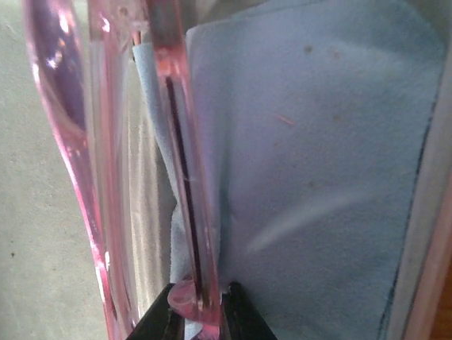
The light-blue cloth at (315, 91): does the gripper go up or down in its camera picture to point straight at it? Tell me briefly.

Up, in the image.

In this wrist-cam shot, is the light-blue cloth right of the fingers? True or false?

true

